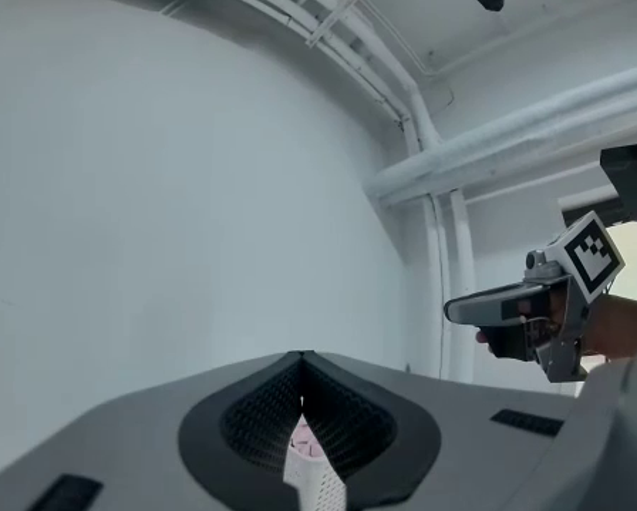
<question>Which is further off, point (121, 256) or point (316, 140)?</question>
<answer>point (316, 140)</answer>
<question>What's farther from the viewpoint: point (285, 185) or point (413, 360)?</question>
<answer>point (413, 360)</answer>
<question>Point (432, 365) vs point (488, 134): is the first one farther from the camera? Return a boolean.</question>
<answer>true</answer>
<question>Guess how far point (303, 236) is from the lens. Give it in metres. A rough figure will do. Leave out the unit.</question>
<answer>1.03</answer>
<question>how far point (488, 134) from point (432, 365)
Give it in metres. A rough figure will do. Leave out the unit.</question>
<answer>1.33</answer>
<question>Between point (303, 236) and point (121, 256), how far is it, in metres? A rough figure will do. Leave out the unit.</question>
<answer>0.76</answer>
